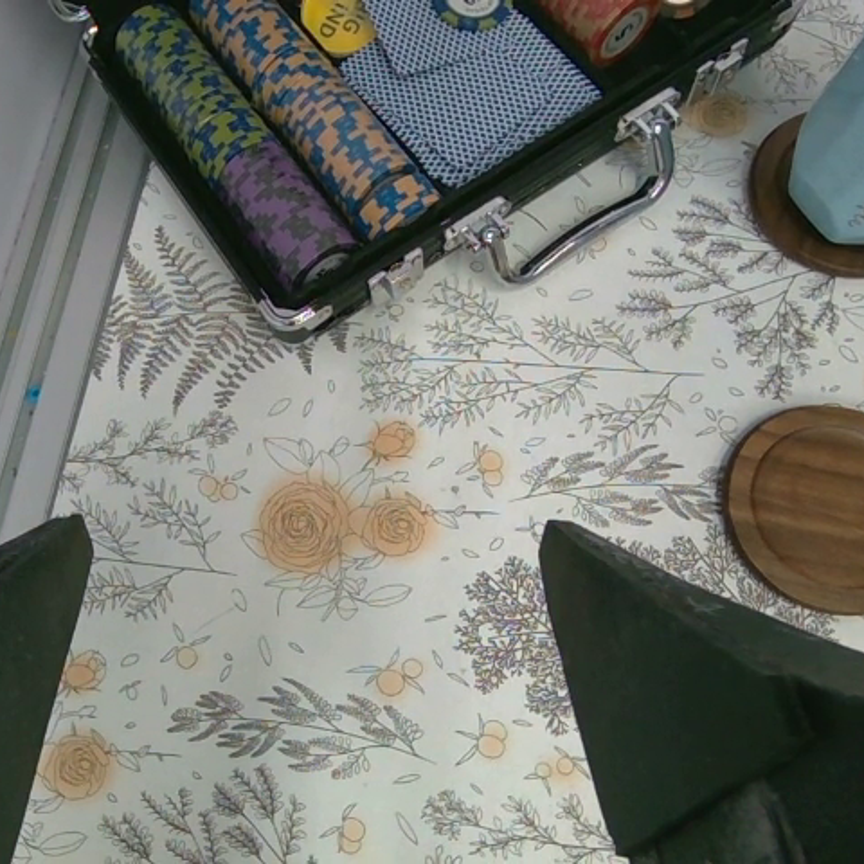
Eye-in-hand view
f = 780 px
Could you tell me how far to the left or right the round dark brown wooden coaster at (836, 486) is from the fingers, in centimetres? Should be 22.1 centimetres to the right.
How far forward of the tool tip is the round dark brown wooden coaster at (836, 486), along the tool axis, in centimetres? Approximately 11.3 centimetres.
